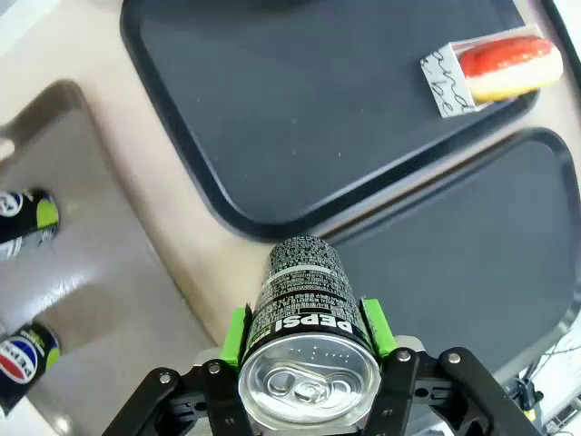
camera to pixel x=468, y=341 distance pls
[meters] 0.302 m
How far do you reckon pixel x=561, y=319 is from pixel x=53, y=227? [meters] 0.571 m
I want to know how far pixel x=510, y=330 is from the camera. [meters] 0.304 m
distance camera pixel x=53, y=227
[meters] 0.236 m
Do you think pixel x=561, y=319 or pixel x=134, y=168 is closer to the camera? pixel x=134, y=168
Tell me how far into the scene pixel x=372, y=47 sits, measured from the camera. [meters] 0.238 m
